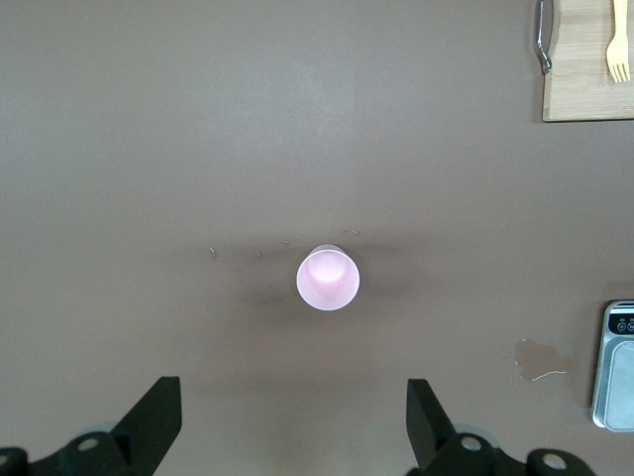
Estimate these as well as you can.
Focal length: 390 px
tool tip to the cup, distance please
a) 5.9in
b) 9.4in
c) 15.1in

c

